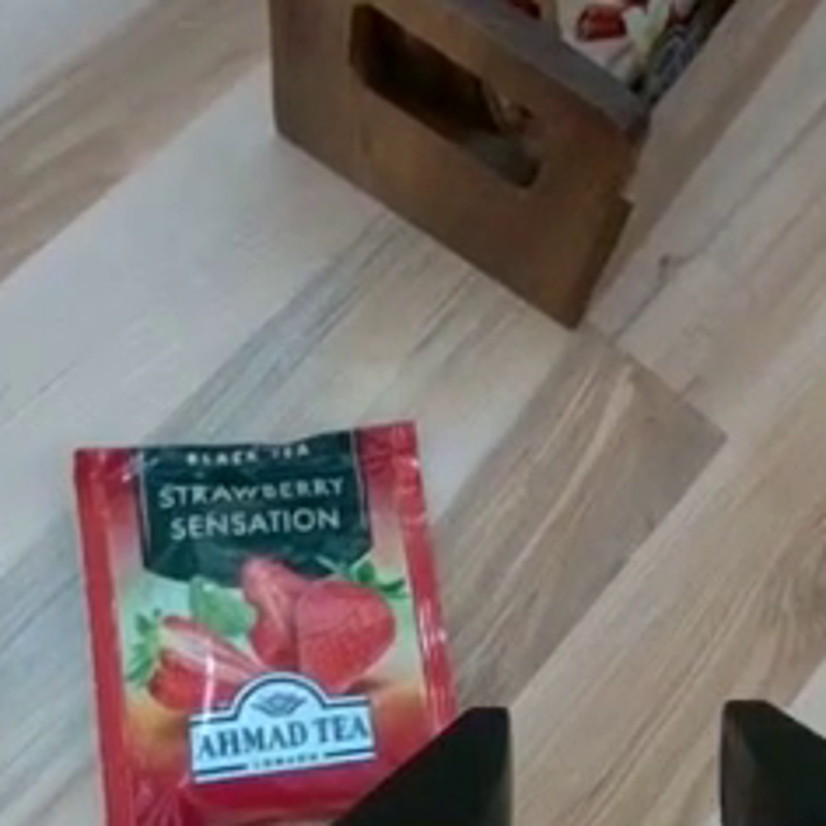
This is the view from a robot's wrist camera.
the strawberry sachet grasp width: 6.3 cm.
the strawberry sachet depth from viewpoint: 20.8 cm.
